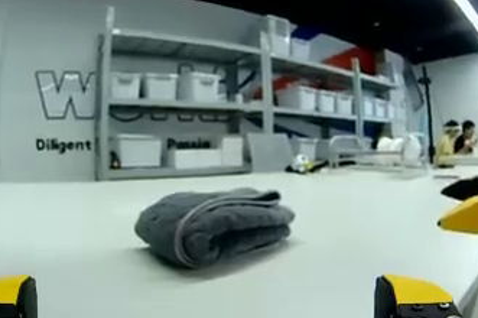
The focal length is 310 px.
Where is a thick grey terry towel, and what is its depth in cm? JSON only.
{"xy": [195, 230], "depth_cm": 30.4}
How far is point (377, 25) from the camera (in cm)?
392.8
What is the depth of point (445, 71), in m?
4.56
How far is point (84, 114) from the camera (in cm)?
274.3
